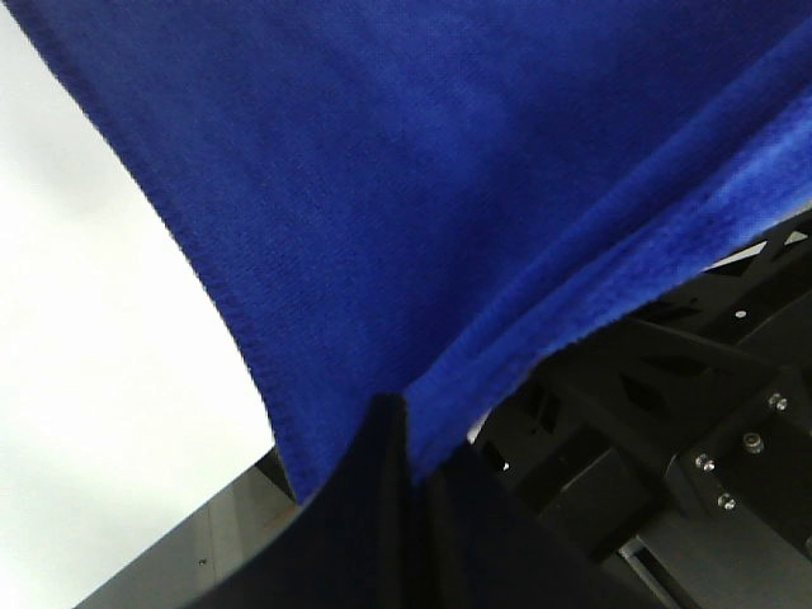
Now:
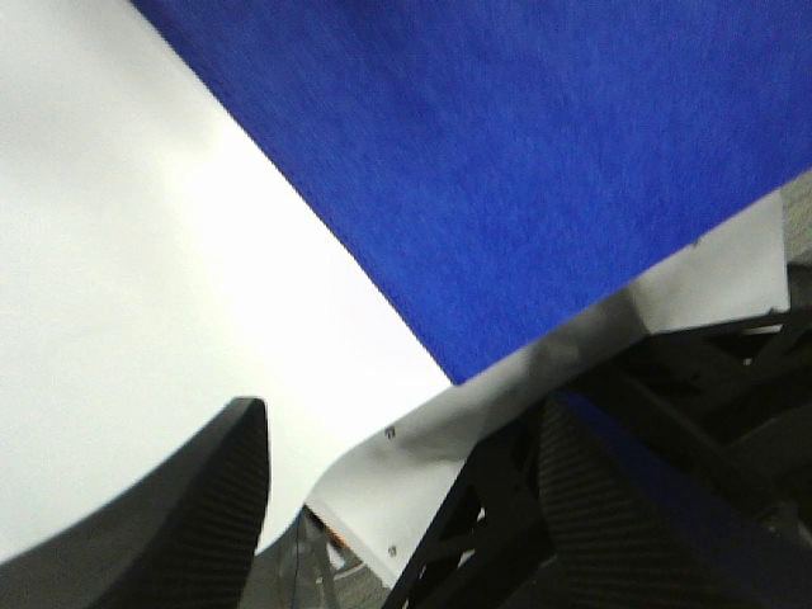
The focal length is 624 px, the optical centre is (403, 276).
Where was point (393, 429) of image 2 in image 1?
hidden
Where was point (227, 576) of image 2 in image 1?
on the gripper
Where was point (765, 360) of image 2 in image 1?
[757, 268]
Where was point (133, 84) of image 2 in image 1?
out of view
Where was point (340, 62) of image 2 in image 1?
out of view
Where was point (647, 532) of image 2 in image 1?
on the gripper
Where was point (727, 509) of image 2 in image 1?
on the gripper
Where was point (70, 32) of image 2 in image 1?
out of view
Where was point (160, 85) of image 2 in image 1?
out of view
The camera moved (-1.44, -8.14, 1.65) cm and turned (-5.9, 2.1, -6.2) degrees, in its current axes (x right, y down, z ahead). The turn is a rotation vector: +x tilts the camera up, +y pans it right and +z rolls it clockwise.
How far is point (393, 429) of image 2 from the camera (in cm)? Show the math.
Match in image 1: hidden, so can't triangulate
Depth ≈ 51.0 cm
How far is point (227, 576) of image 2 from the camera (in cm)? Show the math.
Match in image 1: it moves with the camera, so can't triangulate
Depth ≈ 9.6 cm
